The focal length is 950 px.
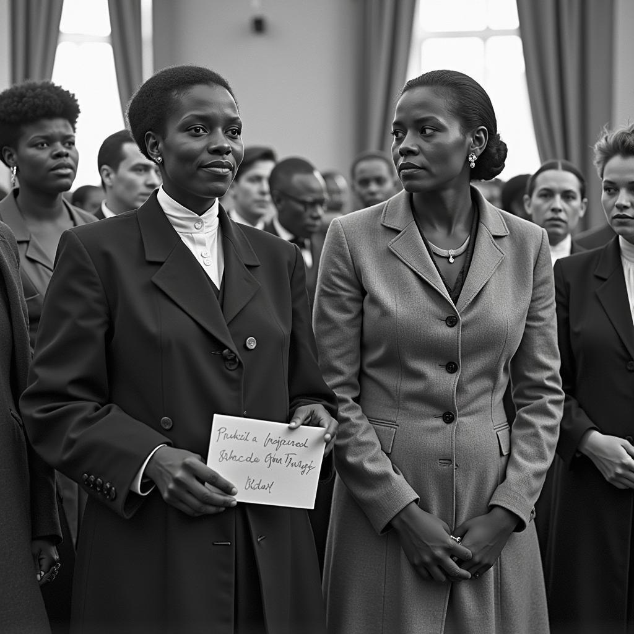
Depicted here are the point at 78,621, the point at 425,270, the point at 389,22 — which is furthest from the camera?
the point at 389,22

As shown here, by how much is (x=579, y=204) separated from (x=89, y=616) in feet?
9.85

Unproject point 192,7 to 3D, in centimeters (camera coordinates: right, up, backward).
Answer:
(-126, 312, -952)

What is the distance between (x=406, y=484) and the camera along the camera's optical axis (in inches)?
87.8

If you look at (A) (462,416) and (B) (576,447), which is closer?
(A) (462,416)

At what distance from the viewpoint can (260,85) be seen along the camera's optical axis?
950cm

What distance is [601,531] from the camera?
2.75m

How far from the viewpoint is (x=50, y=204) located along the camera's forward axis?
332 centimetres

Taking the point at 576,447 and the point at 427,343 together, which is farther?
the point at 576,447

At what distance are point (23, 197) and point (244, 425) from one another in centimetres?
175

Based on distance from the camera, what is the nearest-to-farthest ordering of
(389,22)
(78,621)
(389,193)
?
(78,621), (389,193), (389,22)

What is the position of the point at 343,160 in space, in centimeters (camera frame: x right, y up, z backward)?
(27, 159, -956)

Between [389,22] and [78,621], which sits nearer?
[78,621]

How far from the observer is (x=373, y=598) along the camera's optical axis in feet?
7.50

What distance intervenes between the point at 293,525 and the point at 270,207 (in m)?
3.06

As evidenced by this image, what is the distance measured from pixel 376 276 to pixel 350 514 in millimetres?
593

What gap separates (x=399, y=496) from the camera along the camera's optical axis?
2205mm

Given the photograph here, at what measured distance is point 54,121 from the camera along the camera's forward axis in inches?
130

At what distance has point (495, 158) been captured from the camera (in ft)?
7.98

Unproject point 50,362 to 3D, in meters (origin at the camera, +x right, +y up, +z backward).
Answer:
(-0.54, -0.09, -1.91)

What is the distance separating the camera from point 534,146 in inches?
376

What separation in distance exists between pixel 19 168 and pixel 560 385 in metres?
1.99

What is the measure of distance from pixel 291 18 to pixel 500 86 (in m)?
2.23
